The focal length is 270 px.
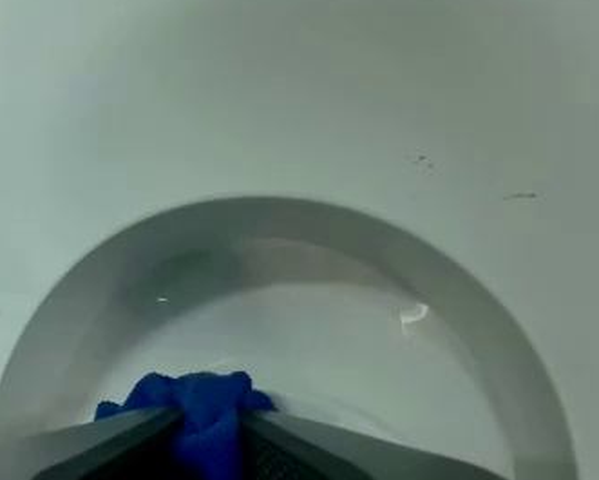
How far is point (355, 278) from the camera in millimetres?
130

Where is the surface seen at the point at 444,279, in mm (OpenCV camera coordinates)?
(57, 14, 108)

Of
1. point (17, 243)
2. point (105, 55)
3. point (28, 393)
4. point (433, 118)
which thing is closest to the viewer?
point (28, 393)

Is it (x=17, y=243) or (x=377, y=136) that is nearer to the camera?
(x=377, y=136)

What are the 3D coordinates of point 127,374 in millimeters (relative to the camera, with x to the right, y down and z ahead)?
(-97, 78, 126)

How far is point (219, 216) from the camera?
0.112 meters

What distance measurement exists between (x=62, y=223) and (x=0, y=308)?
0.755 feet

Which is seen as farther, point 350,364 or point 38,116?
point 38,116

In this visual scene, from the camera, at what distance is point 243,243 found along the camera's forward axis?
12.3 cm

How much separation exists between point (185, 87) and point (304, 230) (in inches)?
6.35

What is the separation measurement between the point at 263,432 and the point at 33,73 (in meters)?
0.423

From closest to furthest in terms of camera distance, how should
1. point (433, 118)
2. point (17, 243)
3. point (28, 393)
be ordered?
1. point (28, 393)
2. point (433, 118)
3. point (17, 243)

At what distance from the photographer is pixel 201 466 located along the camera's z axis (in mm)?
71

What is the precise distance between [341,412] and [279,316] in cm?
5.8

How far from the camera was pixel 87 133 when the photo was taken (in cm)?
20.2

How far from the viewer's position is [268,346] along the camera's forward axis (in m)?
0.131

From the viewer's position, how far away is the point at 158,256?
0.119 m

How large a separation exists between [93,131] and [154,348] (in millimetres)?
212

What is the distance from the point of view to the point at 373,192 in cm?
17.8

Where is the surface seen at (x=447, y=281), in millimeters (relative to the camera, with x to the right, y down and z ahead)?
(58, 15, 107)

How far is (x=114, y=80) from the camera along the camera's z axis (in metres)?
0.196

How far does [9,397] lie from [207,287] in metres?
0.145
